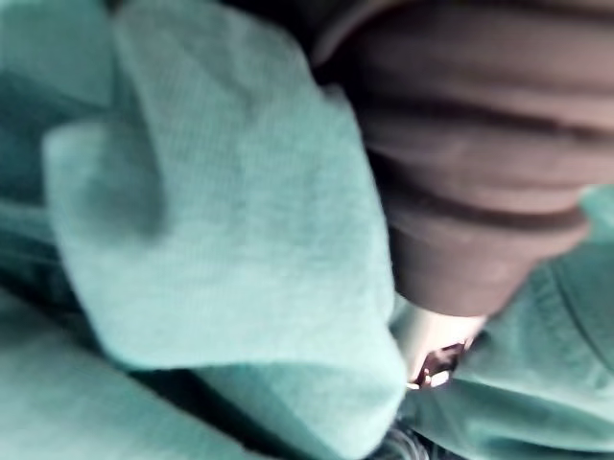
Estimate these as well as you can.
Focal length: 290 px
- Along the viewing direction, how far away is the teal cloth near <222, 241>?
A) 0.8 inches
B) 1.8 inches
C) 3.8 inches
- B) 1.8 inches
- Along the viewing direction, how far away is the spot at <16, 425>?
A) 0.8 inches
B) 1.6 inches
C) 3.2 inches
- B) 1.6 inches
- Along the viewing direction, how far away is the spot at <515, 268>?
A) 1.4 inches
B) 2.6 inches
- B) 2.6 inches
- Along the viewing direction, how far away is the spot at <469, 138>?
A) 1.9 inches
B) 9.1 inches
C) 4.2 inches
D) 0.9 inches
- A) 1.9 inches
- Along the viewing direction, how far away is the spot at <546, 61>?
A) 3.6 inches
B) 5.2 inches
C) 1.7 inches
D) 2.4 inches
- C) 1.7 inches
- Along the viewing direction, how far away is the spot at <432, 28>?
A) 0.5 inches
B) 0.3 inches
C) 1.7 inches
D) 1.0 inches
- C) 1.7 inches
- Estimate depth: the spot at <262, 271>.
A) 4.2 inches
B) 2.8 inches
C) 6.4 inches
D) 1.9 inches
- D) 1.9 inches
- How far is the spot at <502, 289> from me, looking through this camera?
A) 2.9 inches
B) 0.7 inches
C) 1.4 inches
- A) 2.9 inches
